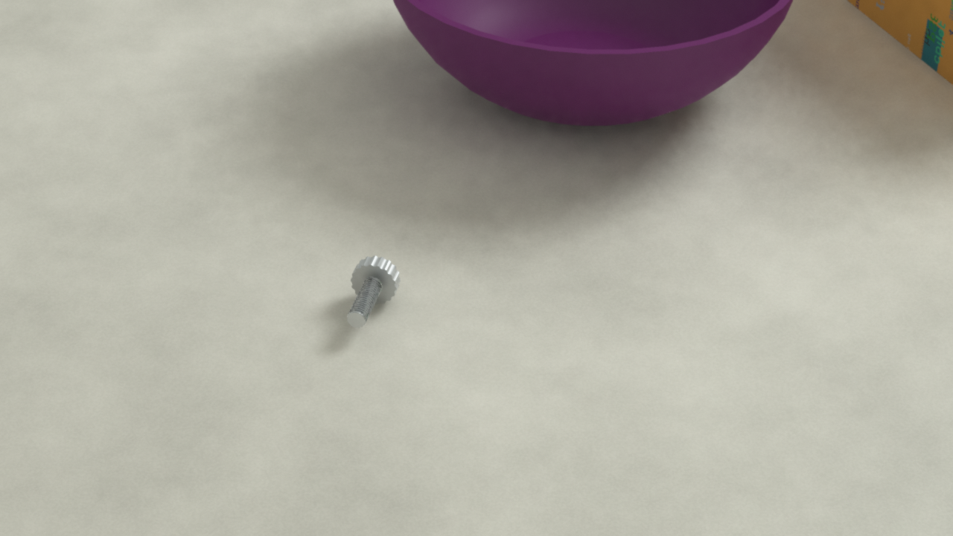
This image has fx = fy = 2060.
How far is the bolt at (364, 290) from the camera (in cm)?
65.1
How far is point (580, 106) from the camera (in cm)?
68.0
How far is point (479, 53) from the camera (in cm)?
67.0
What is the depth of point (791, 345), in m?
0.61
